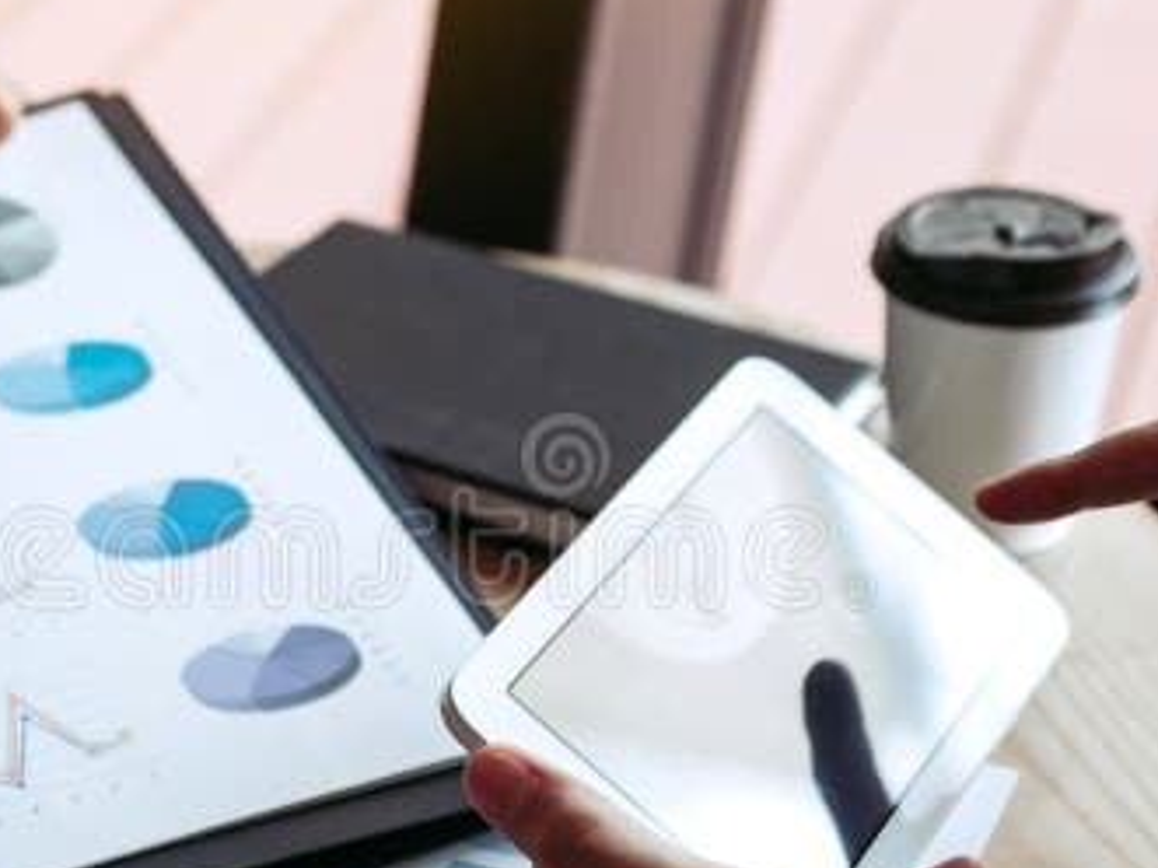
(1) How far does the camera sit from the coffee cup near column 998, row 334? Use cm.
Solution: The depth is 109.5 cm.
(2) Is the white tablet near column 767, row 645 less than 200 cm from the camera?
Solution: yes
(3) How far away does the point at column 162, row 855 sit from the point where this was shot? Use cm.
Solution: About 95.4 cm from the camera.
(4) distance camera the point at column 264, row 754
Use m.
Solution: Somewhere near 0.985 m.
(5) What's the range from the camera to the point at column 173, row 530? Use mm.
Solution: The camera is 1053 mm from the point at column 173, row 530.
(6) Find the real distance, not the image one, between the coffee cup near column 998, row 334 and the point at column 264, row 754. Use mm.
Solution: It's about 298 mm.
